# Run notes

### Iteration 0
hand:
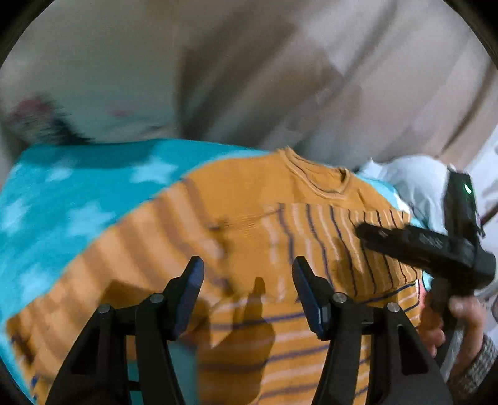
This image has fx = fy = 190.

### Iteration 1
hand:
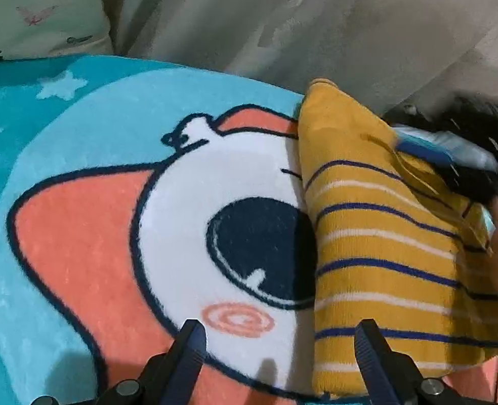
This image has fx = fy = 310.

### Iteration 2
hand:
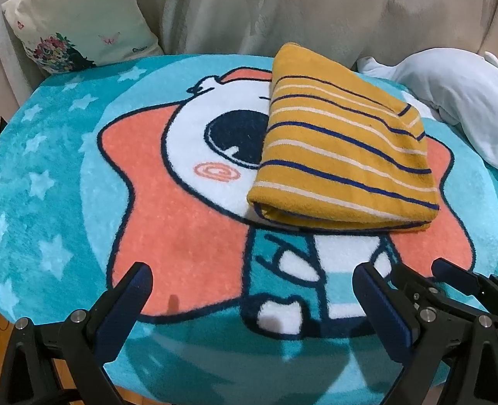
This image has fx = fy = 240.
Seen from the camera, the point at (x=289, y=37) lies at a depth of 380 mm.
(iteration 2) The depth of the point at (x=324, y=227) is 216 mm.
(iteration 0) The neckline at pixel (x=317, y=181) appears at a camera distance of 300 mm.
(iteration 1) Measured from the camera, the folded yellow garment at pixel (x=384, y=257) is 184 mm away.
